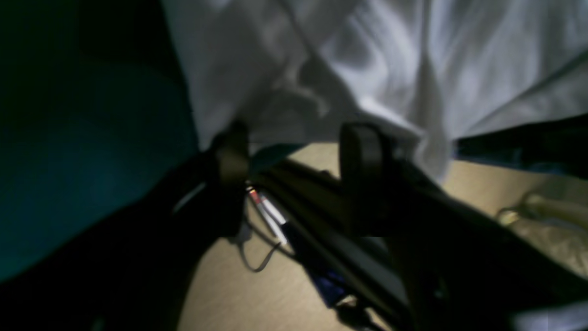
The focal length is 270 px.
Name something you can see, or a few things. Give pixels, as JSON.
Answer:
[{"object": "T-shirt", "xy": [376, 59]}]

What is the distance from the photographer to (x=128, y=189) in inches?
4.72

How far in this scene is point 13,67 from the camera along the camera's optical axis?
0.099m

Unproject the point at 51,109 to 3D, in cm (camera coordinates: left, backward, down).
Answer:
(9.4, -10.5, -2.2)

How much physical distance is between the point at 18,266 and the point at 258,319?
1.087 meters

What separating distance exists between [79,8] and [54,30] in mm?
12

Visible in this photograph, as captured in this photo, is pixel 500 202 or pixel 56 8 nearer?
pixel 56 8

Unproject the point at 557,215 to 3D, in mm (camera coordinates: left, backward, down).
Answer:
(-1331, -1271, 252)

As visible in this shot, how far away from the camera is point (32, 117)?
104 mm

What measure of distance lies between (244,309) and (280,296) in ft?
0.466

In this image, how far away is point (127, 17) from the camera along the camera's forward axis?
105 mm

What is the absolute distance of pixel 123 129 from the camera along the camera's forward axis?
114 millimetres

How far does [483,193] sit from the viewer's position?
4.087 feet

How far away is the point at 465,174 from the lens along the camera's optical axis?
1.178 meters

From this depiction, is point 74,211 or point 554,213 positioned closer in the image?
point 74,211

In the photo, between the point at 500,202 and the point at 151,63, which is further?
the point at 500,202

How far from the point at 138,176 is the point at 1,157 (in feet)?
0.154

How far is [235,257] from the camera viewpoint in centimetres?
96.5
